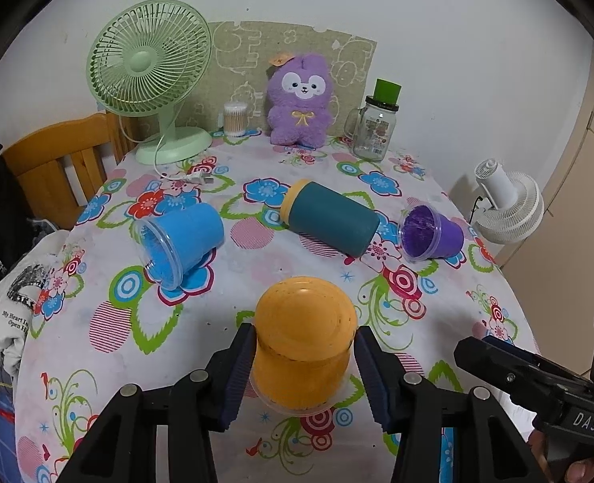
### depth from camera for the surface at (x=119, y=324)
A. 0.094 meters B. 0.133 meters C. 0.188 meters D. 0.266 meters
C

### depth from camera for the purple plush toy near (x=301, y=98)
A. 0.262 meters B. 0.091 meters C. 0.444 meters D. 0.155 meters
C

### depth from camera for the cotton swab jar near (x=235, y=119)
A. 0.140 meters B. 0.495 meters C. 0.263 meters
B

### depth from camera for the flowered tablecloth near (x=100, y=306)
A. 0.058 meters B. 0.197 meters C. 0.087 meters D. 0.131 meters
B

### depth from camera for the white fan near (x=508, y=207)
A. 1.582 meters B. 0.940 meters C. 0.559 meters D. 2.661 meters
C

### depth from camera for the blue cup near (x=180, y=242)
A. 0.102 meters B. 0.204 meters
B

